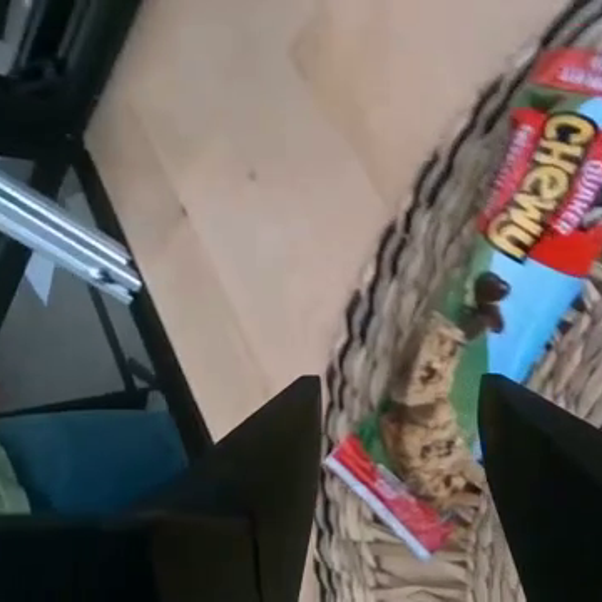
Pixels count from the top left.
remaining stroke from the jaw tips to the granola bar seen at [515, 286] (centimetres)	2.9
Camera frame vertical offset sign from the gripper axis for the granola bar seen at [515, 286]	up
